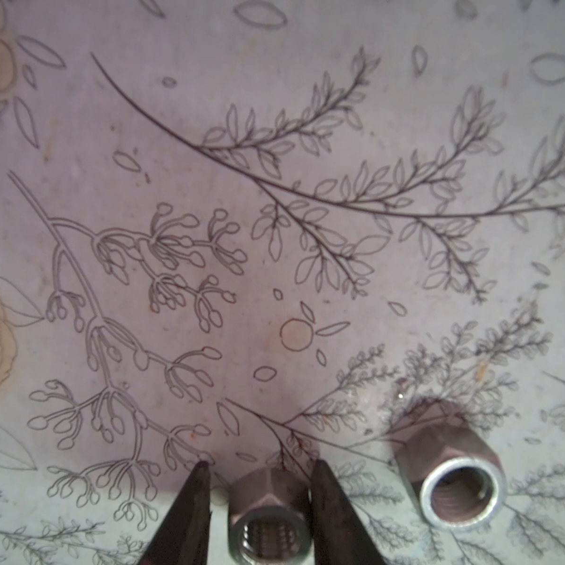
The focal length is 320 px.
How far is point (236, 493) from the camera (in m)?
0.094
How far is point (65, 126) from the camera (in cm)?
7.5
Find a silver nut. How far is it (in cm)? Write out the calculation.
Position in the image: (450, 465)
Opposite edges: (414, 499), (494, 452)
Span in the image = √((494 − 414)² + (499 − 452)²) = 93 px
Actual span ≈ 2.6 cm
Depth = focal length × actual span / span in the image = 320 × 2.6 / 93 = 8.9 cm
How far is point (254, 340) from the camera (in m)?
0.087
